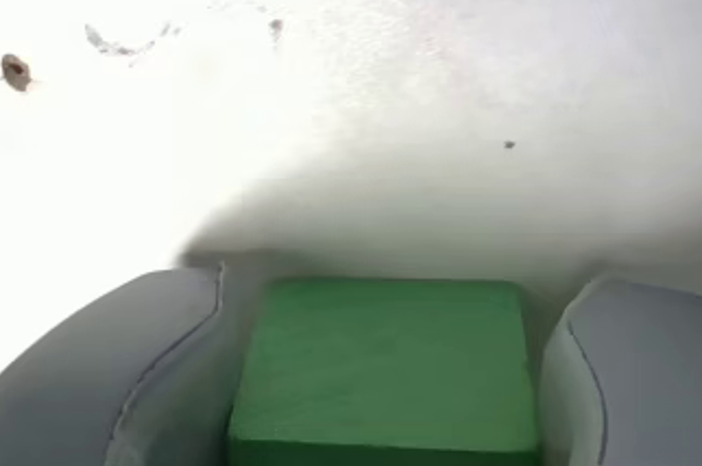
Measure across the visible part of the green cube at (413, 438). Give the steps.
Actual span ≈ 3.9 cm
Edge pixels: (228, 450), (537, 431)
Apparent span = √((537 - 228)² + (450 - 431)²) = 310 px
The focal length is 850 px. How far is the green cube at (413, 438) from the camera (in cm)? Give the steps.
Depth = focal length × actual span / apparent span = 850 × 3.9 / 310 = 10.7 cm
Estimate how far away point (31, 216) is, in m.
0.144
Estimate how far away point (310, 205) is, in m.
0.134
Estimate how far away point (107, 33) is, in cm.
12.3
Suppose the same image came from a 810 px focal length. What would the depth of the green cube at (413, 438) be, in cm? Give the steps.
Depth = focal length × actual span / apparent span = 810 × 3.9 / 310 = 10.2 cm
